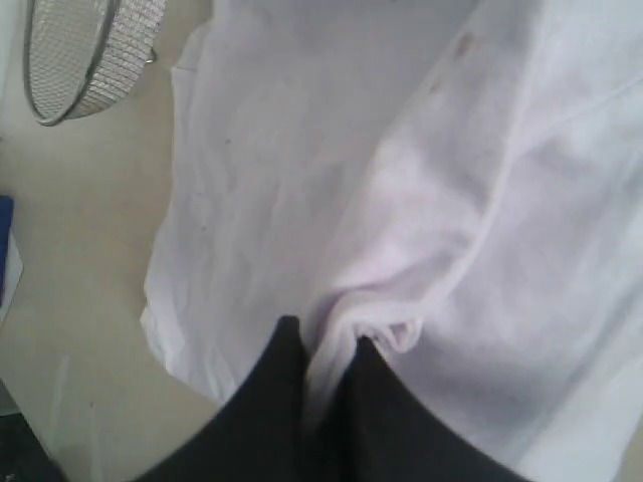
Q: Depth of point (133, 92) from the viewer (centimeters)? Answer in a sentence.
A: The camera is separated from point (133, 92) by 47 centimeters.
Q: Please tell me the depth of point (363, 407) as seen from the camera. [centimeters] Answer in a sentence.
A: The camera is separated from point (363, 407) by 8 centimeters.
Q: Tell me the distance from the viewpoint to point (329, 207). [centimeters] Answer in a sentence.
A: Looking through the camera, point (329, 207) is about 29 centimeters away.
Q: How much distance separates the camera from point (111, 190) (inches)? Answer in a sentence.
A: Seen from the camera, point (111, 190) lies at a depth of 19 inches.
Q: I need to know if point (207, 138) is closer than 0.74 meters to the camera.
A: Yes
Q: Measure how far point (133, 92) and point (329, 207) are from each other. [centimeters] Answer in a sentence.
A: Point (133, 92) and point (329, 207) sit about 28 centimeters from each other.
